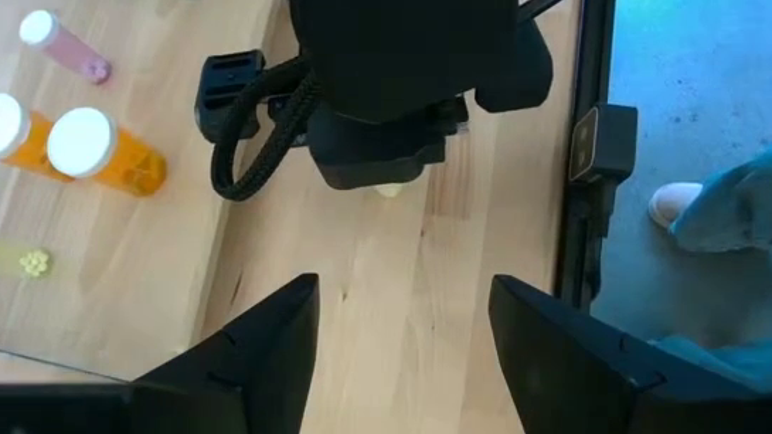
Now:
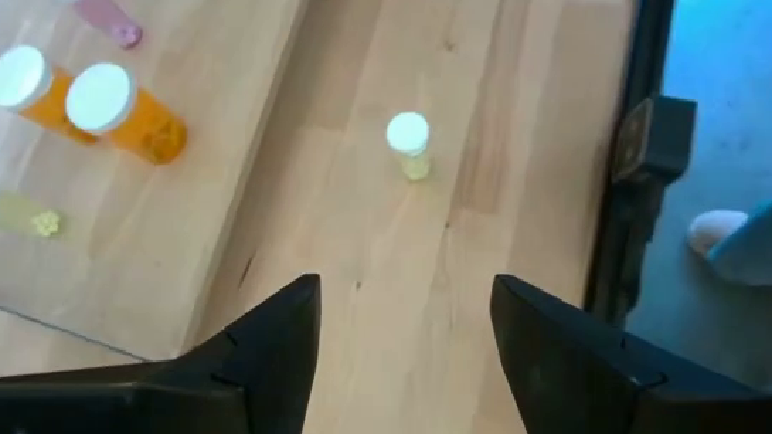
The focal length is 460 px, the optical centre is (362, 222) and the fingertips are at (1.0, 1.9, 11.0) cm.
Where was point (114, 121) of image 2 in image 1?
[97, 165]
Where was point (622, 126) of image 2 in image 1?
[574, 132]
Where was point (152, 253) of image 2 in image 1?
[144, 281]
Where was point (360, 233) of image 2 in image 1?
[342, 246]
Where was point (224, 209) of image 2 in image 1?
[211, 232]
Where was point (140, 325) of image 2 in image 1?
[139, 352]
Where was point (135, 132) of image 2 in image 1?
[115, 170]
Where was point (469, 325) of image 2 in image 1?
[450, 325]
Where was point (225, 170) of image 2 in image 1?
[208, 197]
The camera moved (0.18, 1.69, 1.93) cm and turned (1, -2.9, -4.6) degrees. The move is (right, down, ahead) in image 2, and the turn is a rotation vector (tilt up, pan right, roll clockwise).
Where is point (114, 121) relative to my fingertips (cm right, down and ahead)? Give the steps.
Same point in image 1: (97, 165)
Lens distortion: small
Without the rotation = (97, 165) rotated by (-1, 2.9, 4.6) degrees = (133, 155)
Parallax in y = 155 - 121 = 34 px
Pixels from centre = 155 - 222 = -67 px
Depth = (focal length · move down - pixels from centre · move ahead) / parallax = (460 · 1.69 - (-67) · 1.93) / 34 = (777.4 - (-129.31)) / 34 = 906.71 / 34 = 26.7 cm
Right of the camera ≈ -14.6 cm
Down from the camera ≈ -5.9 cm
Offset = (right, down, depth) - fingertips = (-14.6, -5.9, 26.7) - (1.0, 1.9, 11.0) = (-15.6, -7.8, 15.7) cm
If I closed now, would that point be between the fingertips? no
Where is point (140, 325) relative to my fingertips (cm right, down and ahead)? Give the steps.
Same point in image 1: (139, 352)
Lens distortion: small
Without the rotation = (139, 352) rotated by (-1, 2.9, 4.6) degrees = (156, 340)
Parallax in x = 156 - 140 = 16 px
Pixels from centre = 156 - 362 = -206 px
Depth = (focal length · move right - pixels from centre · move ahead) / parallax = (460 · 0.18 - (-206) · 1.93) / 16 = (82.8 - (-397.58)) / 16 = 480.38 / 16 = 30.0 cm
Right of the camera = (x - centre x) · depth / focal length = (140 - 362) · 30.0 / 460 = -14.5 cm
Down from the camera = (y - centre y) · depth / focal length = (325 - 222) · 30.0 / 460 = 6.7 cm
Offset = (right, down, depth) - fingertips = (-14.5, 6.7, 30.0) - (1.0, 1.9, 11.0) = (-15.5, 4.8, 19.0) cm
If I closed now, would that point be between the fingertips? no
